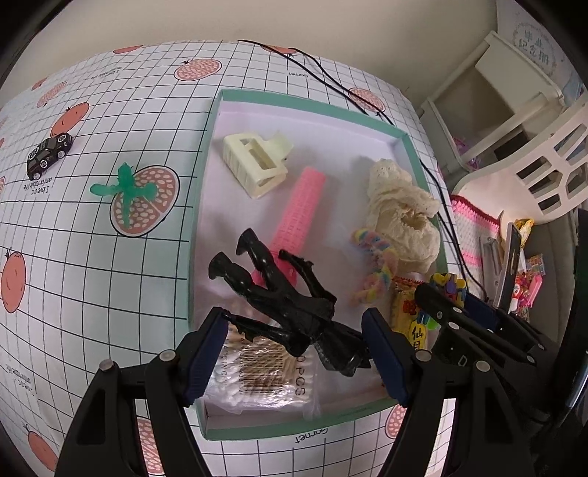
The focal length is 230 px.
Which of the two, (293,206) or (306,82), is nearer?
(293,206)

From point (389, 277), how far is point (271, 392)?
0.419 feet

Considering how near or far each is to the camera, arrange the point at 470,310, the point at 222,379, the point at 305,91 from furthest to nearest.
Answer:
the point at 305,91 → the point at 470,310 → the point at 222,379

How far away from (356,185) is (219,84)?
21.3 centimetres

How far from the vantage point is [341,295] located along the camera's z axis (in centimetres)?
18.4

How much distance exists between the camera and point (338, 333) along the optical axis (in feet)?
0.352

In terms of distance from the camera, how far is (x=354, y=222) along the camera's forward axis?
207 mm

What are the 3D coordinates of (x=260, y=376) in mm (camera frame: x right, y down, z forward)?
(-19, 74, 119)

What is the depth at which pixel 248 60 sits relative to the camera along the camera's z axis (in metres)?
0.245

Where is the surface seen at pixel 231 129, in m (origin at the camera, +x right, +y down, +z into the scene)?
(-0.062, -0.123, 0.197)

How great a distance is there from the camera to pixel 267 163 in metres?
0.171

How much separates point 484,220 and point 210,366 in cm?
46.5

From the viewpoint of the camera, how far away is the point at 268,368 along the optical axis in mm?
123

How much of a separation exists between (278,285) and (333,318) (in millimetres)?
82

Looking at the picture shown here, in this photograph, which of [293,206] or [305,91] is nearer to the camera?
[293,206]

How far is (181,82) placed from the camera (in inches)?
7.98

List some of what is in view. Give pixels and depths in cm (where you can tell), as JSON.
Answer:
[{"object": "small black toy car", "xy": [49, 154]}, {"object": "teal-rimmed tray", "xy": [204, 165], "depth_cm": 15.8}, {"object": "table", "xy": [92, 294]}, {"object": "pink hair roller", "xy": [299, 217], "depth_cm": 16.5}]

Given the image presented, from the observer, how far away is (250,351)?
0.123 metres
